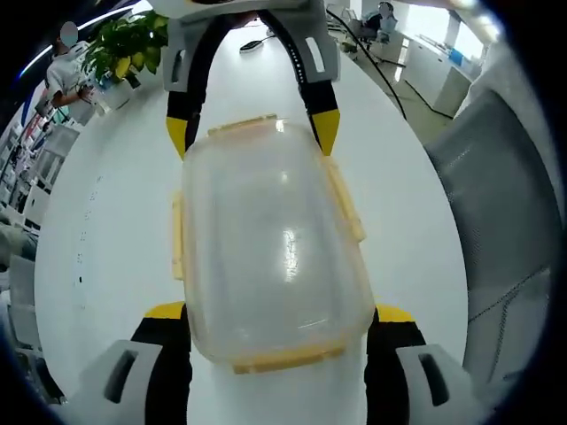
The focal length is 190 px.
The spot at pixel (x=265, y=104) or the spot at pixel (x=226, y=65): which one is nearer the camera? The spot at pixel (x=265, y=104) is nearer the lens.
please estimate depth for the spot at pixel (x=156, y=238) The depth is 18.6 cm.
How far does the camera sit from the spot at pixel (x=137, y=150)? Estimated at 25.5 cm.
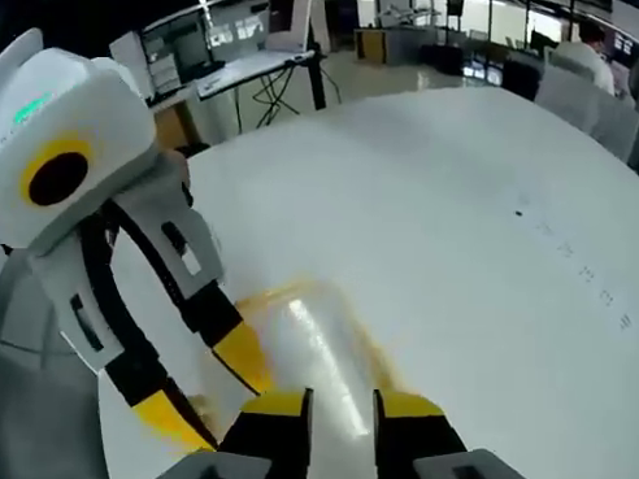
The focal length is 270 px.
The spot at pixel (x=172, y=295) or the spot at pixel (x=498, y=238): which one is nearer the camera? The spot at pixel (x=172, y=295) is nearer the lens.
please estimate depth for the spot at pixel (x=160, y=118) The depth is 149.2 cm.
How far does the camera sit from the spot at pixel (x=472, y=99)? Estimated at 62.1 cm.
